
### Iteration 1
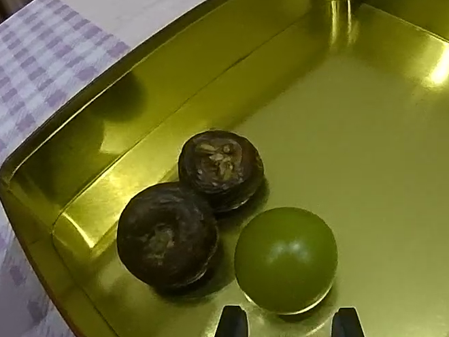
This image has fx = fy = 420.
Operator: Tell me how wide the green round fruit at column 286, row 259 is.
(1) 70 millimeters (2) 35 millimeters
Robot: (2)

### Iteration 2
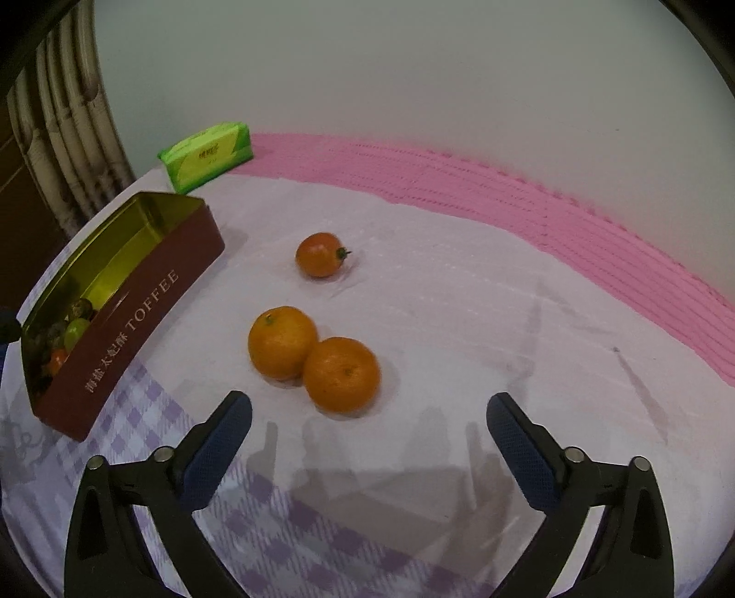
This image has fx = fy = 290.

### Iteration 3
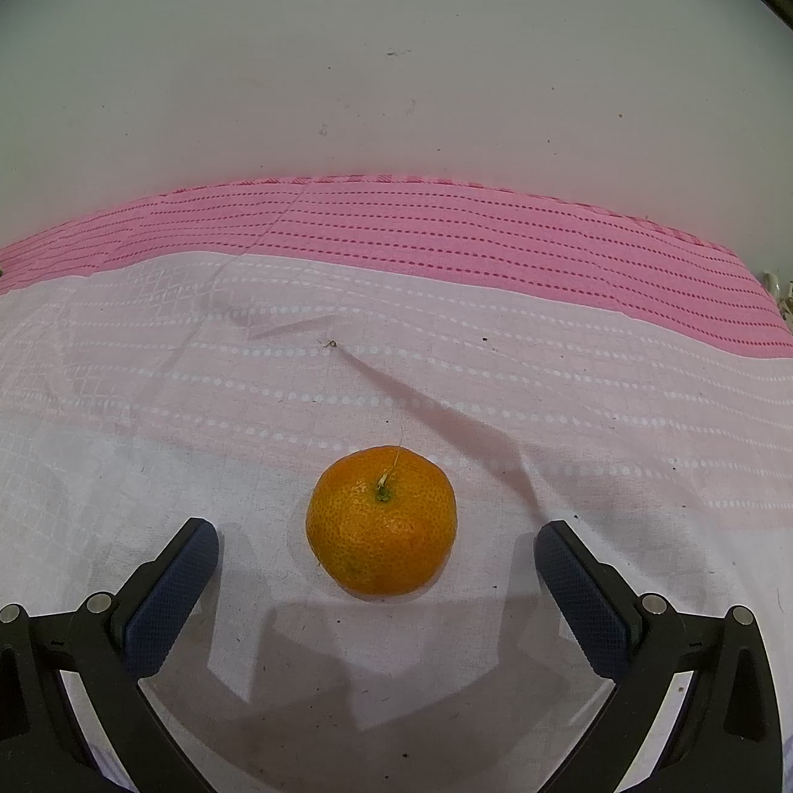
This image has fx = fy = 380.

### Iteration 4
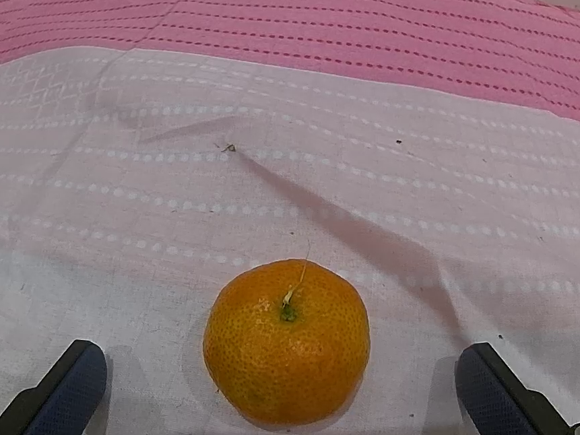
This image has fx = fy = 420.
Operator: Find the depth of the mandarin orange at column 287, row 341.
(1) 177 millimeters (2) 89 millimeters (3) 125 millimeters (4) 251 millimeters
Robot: (2)
